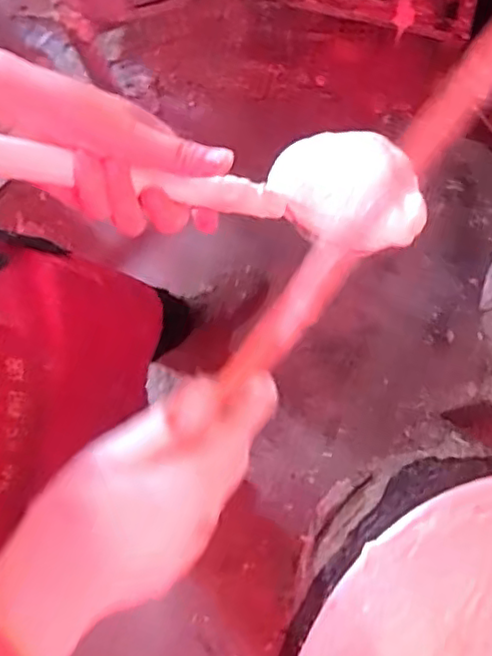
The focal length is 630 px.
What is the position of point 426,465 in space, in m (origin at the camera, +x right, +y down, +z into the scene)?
(0.146, 0.103, 0.509)

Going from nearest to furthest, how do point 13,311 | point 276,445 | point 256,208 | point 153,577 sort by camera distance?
point 153,577
point 256,208
point 13,311
point 276,445

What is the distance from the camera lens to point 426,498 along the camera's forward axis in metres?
0.476

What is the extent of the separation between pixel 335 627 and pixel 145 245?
997 millimetres

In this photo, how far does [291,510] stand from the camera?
127.8cm

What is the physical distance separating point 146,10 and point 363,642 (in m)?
0.993

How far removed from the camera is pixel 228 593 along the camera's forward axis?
1238mm

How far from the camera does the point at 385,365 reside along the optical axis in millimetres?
1279

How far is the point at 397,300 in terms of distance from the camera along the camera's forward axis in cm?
128.6

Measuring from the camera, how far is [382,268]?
1289 millimetres

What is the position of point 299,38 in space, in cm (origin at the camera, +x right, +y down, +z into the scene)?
(12.1, -65.9, 132.0)

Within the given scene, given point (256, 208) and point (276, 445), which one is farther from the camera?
point (276, 445)

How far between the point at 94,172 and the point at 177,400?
0.428ft

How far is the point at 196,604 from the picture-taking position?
4.124ft

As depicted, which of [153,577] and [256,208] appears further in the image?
[256,208]

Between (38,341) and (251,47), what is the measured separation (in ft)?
3.492

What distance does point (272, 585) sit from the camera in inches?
48.08

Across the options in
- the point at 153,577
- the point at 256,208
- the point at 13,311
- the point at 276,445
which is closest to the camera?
the point at 153,577

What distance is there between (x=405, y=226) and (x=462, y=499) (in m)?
0.200

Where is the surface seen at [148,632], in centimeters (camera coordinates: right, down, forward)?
(-15.4, 51.6, 129.1)

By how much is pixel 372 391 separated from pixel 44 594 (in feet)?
3.276

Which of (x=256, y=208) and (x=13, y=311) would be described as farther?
(x=13, y=311)

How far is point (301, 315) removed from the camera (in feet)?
1.253
